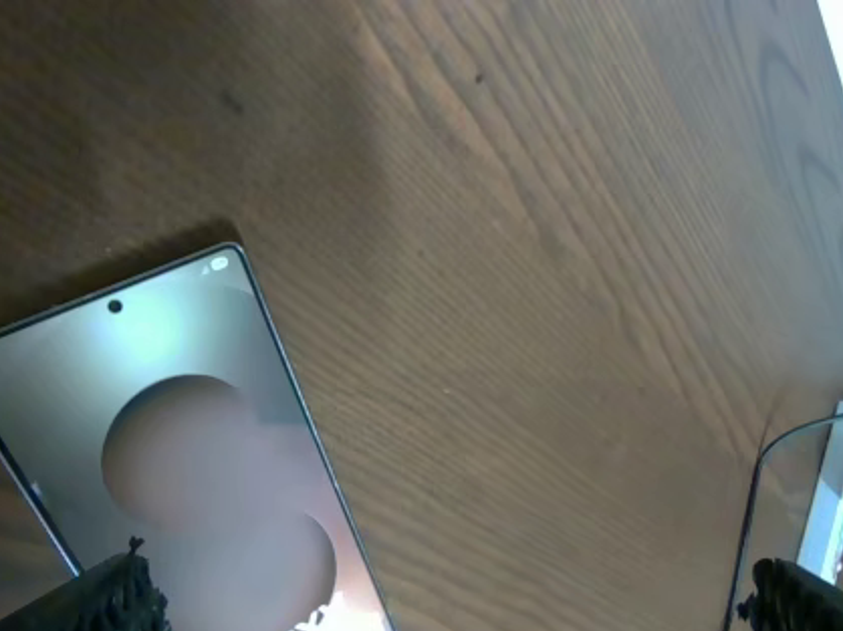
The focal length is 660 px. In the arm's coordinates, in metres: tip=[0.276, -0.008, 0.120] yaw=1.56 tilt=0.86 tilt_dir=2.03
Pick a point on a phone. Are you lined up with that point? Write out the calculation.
Phone: at (132, 392)
Where the gripper would land if lowered vertically: (148, 451)
Gap right in the image ~ -0.003 m
Gap up in the image ~ 0.017 m
Image right, in the arm's axes = (cos(yaw), sin(yaw)) = (cos(1.56), sin(1.56)) = (0.011, 1.000)
Image up, in the arm's axes = (-sin(yaw), cos(yaw)) = (-1.000, 0.011)
Move = gap right * image right + gap up * image up = -0.003 * (0.011, 1.000) + 0.017 * (-1.000, 0.011) = (-0.017, -0.003) m
Goal = tip + move = (0.276, -0.008) + (-0.017, -0.003) = (0.259, -0.011) m
Length of the move = sqrt((-0.017)**2 + (-0.003)**2) = 0.017 m
Lined up (within 0.02 m)? 0.017 < 0.02, so yes
